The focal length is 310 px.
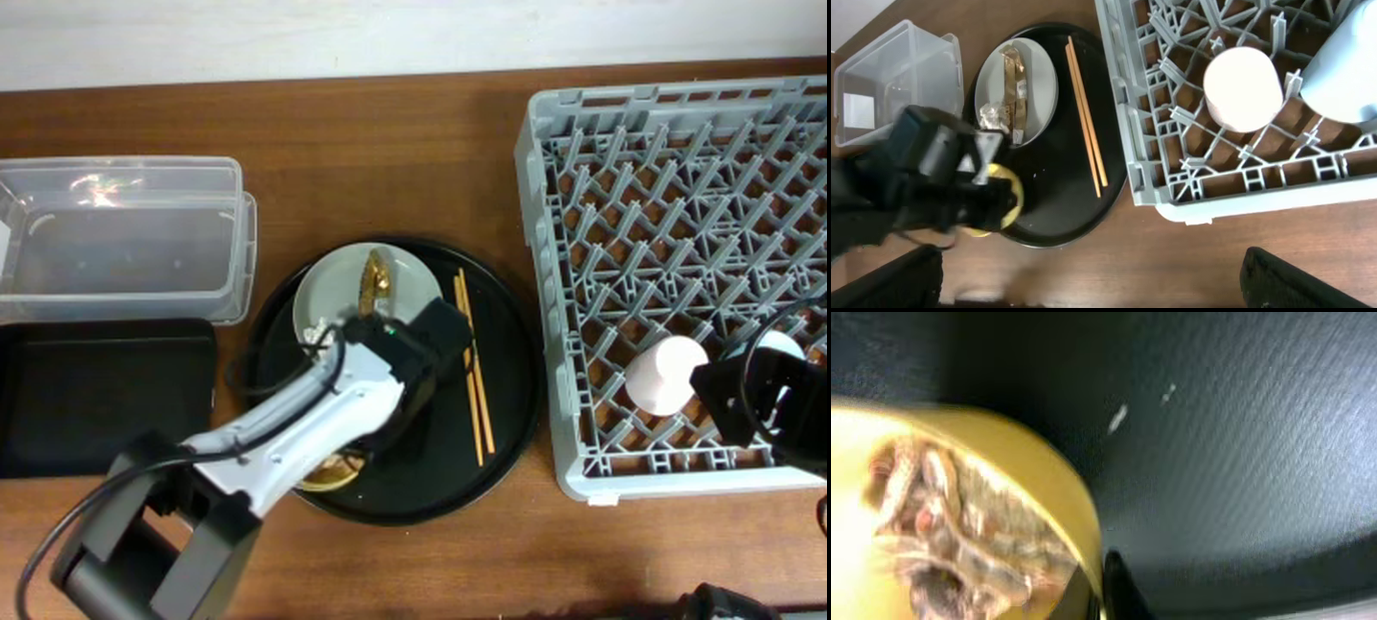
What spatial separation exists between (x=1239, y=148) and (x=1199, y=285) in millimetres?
176

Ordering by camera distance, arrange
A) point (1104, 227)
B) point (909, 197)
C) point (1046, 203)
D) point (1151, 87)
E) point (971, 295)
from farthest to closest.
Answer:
point (971, 295), point (1046, 203), point (1104, 227), point (1151, 87), point (909, 197)

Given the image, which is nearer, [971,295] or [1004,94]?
[1004,94]

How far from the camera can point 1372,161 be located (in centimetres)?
31.4

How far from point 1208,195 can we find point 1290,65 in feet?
0.558

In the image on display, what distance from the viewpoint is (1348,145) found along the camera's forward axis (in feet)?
1.062

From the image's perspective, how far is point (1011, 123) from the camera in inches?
19.99

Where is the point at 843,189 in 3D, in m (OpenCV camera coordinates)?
(-0.212, 0.029, 0.241)

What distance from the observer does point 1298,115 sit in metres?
0.346

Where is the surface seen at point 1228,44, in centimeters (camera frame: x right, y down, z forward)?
(14.7, -13.0, 37.3)

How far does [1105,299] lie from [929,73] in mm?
495

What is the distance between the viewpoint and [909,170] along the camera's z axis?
27.1cm

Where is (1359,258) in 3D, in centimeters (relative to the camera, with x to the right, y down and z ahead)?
(25.4, 10.4, 32.2)

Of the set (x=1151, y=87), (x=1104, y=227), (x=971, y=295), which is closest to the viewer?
(x=1151, y=87)

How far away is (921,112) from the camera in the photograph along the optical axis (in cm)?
27.8

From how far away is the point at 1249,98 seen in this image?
27.3cm

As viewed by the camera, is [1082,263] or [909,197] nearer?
[909,197]

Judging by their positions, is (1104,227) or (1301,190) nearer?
(1301,190)

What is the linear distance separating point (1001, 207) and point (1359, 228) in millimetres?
387

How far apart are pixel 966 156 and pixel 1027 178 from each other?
0.642 feet

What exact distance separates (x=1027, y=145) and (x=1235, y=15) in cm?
35.8

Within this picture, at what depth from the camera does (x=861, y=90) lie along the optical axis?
2.375 ft

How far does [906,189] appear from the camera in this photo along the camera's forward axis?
0.895ft
